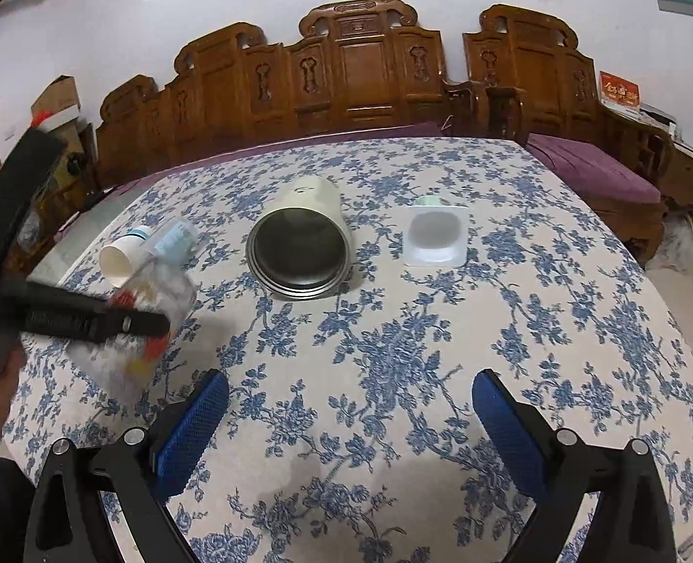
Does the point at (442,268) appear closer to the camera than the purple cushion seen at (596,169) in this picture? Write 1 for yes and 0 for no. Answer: 1
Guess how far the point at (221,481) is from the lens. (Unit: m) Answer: 0.157 meters, roughly.
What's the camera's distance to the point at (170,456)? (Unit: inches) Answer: 2.5 inches.
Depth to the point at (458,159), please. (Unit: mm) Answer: That's 519 millimeters.
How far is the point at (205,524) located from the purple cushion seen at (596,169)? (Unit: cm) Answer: About 116.4 centimeters apart.
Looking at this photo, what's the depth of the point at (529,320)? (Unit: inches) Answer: Around 8.8 inches.
